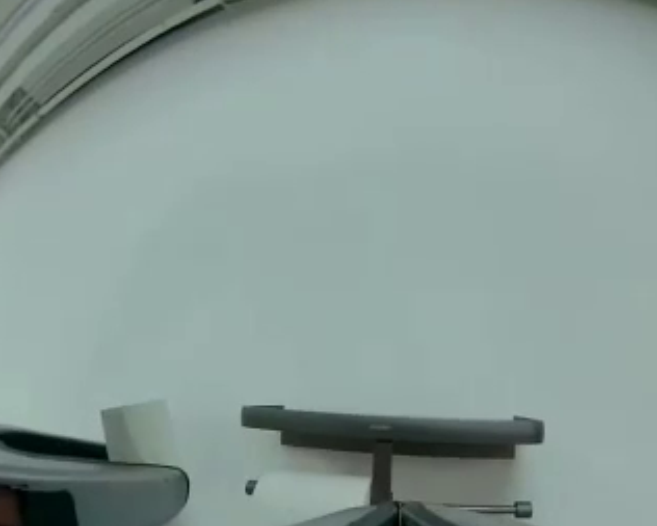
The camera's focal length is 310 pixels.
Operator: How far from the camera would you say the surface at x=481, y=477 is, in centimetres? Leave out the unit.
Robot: 27.0
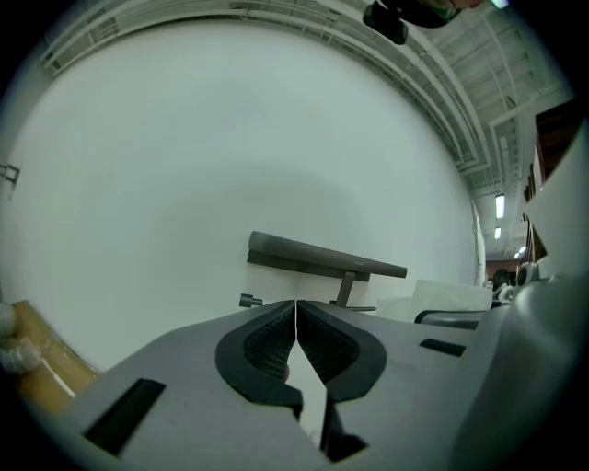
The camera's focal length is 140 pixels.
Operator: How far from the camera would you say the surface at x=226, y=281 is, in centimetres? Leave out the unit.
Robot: 22.3
